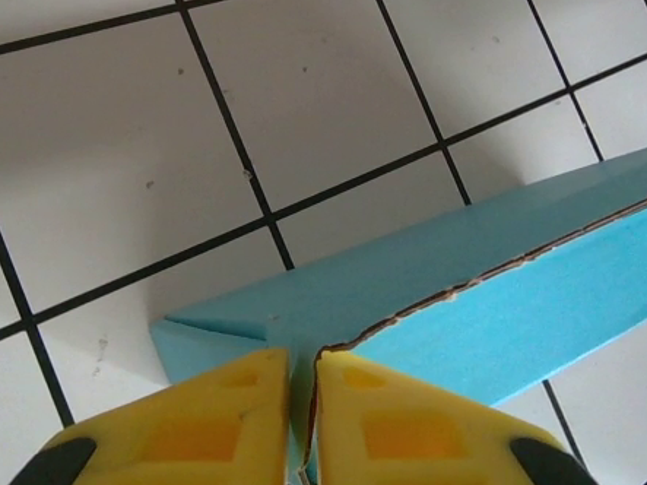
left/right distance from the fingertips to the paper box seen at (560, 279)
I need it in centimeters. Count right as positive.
5.7
